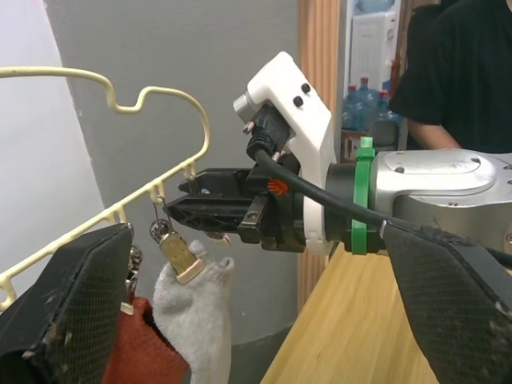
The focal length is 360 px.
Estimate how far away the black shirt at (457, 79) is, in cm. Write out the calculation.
Physical span ≈ 33.2 cm
Opposite edges: (457, 4), (457, 141)
Span in the image = 141 − 4 = 137 px
Depth = focal length × physical span ÷ span in the image = 360 × 33.2 ÷ 137 = 87.2 cm
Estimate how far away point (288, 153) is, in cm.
20.0
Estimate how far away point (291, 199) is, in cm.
20.4
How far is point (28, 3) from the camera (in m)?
0.773
